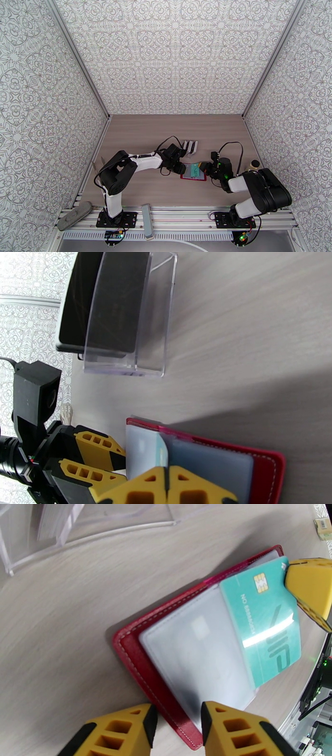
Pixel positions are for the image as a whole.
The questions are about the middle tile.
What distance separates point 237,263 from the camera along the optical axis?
0.304ft

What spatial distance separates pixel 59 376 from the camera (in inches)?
6.25

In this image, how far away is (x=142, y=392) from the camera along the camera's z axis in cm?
17.7

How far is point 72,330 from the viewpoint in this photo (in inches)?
3.66

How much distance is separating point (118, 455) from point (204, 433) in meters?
0.116

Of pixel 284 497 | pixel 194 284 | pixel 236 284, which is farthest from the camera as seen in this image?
pixel 194 284

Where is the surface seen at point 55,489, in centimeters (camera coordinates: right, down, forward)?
(-10.5, 10.6, 14.2)

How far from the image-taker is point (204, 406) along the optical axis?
0.365 feet

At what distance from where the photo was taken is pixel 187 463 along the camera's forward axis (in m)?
0.104

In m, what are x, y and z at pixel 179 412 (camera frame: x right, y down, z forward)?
(0.009, 0.023, 0.130)

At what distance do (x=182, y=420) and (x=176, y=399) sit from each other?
0.015 meters

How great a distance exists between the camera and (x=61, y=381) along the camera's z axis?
0.738 metres

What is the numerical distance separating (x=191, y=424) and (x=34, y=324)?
0.854 meters

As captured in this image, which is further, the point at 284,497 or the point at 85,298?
the point at 85,298

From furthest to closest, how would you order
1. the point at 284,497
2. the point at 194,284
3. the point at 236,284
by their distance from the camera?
the point at 194,284
the point at 236,284
the point at 284,497

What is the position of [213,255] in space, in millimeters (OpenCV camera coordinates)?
(31, -79, 108)

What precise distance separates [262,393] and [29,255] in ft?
2.409

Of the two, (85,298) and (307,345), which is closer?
(307,345)

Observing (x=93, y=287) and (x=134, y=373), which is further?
(x=134, y=373)

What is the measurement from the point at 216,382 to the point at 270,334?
0.132 ft

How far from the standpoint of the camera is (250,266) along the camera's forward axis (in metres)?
0.085

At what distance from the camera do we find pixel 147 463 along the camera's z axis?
14.2cm

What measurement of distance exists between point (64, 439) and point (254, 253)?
23.0 centimetres
